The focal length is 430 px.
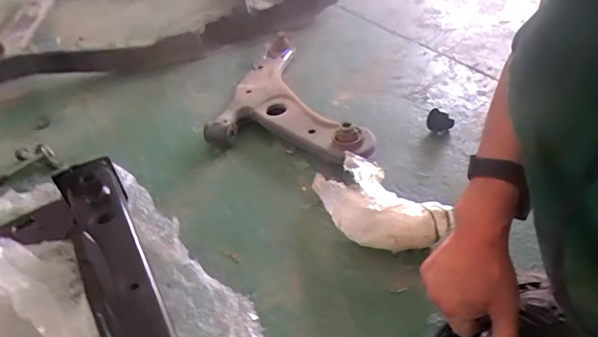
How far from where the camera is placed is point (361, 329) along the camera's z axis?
551mm

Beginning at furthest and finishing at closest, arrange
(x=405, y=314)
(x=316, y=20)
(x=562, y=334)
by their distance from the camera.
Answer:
(x=316, y=20), (x=405, y=314), (x=562, y=334)

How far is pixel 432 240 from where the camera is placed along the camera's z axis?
60.6 centimetres

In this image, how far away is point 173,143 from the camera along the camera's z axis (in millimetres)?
886

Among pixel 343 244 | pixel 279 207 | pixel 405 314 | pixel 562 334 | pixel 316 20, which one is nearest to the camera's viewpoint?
pixel 562 334

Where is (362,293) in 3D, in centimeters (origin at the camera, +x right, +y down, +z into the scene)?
(8.8, 17.2, 59.4)

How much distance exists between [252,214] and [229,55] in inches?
24.18

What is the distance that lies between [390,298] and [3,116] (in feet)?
2.97

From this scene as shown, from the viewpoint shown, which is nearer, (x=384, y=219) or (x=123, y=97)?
(x=384, y=219)

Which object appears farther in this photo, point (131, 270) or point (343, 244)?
point (343, 244)

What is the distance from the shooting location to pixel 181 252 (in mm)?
579

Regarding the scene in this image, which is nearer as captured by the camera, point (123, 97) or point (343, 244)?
point (343, 244)

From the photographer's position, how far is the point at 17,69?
1.03 meters

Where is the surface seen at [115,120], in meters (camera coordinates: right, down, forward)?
(-0.397, -0.103, 0.939)

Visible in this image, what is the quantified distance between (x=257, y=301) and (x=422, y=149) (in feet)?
1.36

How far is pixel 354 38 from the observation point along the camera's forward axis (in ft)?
4.01

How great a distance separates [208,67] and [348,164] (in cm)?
60.9

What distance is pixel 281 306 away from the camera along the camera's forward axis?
0.58m

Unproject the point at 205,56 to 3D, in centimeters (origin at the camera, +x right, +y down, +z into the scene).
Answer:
(-26.9, -32.1, 124.6)

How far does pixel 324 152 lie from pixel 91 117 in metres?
0.51

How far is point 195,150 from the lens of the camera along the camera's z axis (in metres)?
0.86

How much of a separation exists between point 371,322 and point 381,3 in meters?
1.14

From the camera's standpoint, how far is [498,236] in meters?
0.43
